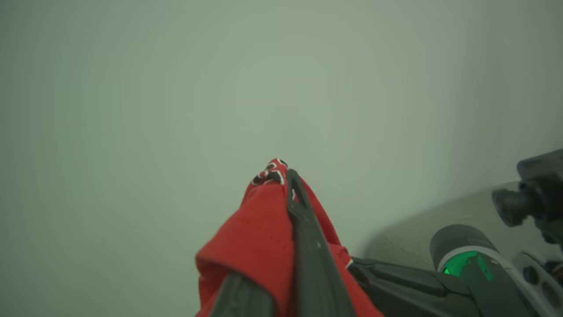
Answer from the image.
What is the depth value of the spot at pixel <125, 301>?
40.1 centimeters from the camera.
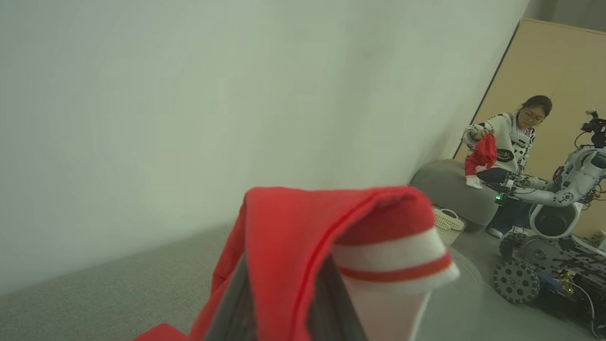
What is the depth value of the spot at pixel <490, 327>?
99.6 centimeters from the camera.
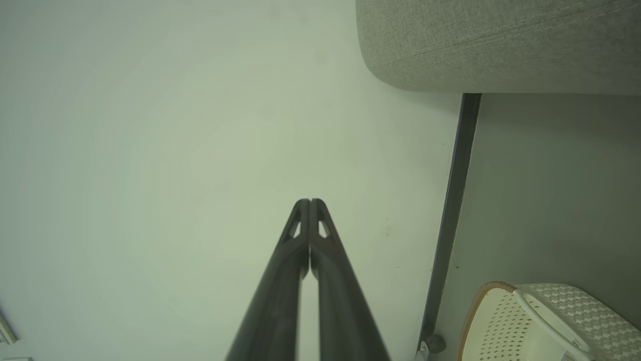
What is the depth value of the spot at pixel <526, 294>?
35.4 centimeters from the camera.
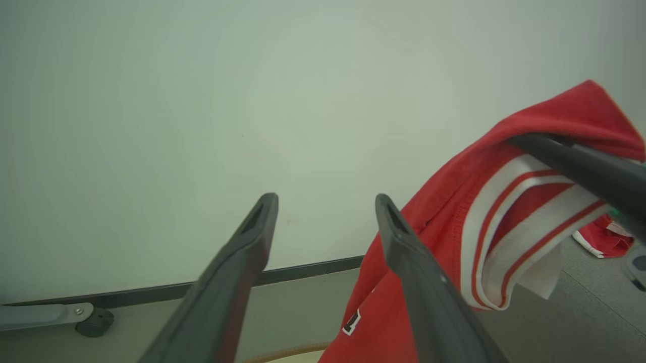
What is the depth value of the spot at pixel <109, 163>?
39.0 centimeters from the camera.
